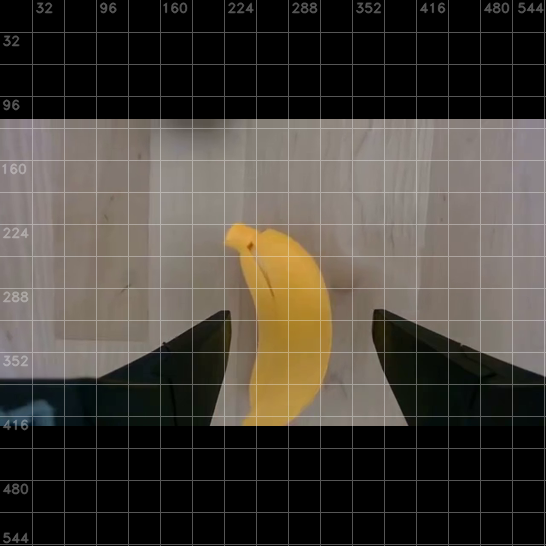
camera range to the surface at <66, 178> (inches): 5
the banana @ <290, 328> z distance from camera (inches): 4
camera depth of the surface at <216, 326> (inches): 3
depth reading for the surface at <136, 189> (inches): 5
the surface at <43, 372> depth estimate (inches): 6
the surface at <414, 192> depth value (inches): 5
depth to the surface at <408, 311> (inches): 6
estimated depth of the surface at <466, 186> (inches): 5
